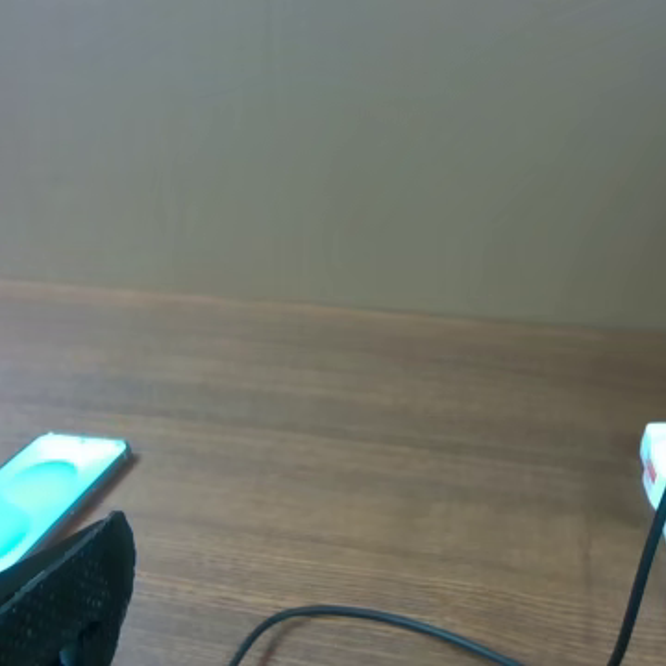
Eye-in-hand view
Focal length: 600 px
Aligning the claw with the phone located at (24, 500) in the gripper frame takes 0.237 meters to the left and 0.165 meters down.
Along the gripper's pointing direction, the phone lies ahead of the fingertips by 0.204 meters.
